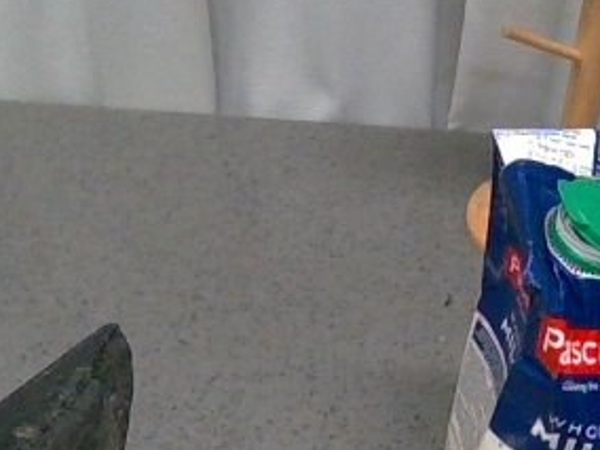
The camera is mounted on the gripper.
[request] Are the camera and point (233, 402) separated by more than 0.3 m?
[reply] Yes.
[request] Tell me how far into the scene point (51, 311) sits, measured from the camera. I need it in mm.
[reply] It's 528 mm away.
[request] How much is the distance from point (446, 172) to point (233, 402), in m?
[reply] 0.28 m or so.
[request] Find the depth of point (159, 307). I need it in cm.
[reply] The depth is 53 cm.
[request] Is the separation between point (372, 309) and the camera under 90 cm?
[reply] Yes.
